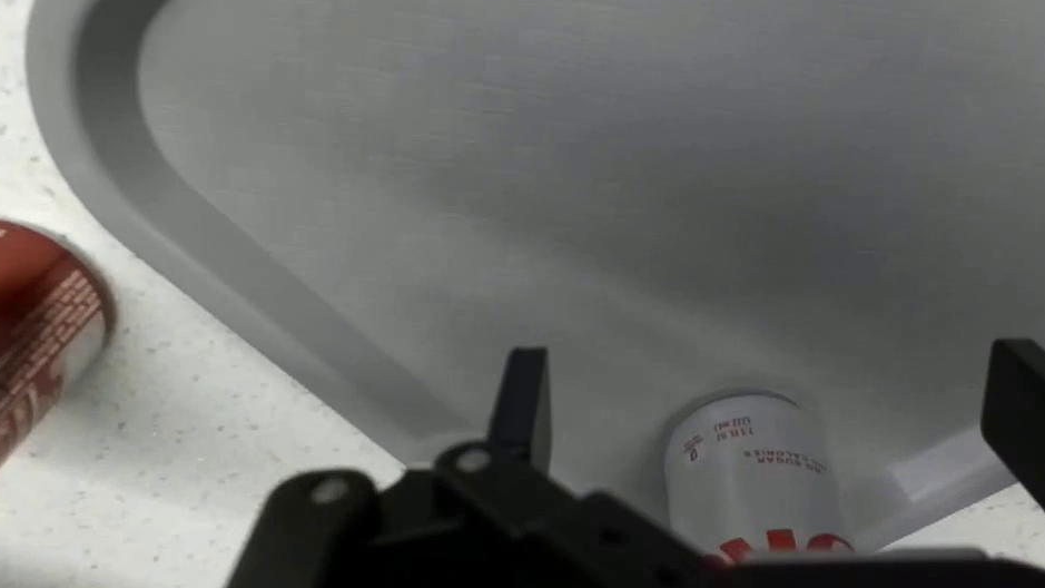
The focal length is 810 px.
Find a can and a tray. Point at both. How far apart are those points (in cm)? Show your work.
Can: pixel (753, 492), depth ≈ 23.8 cm
Tray: pixel (719, 139), depth ≈ 23.1 cm
Difference across the image ≈ 10.3 cm
Depth difference = 23.8 - 23.1 = 0.7 cm
Total distance = √(difference across the image² + depth difference²) = √(10.3² + 0.7²) = 10.3 cm
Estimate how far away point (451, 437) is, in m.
0.279
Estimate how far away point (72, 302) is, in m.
0.238
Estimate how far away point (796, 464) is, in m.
0.246
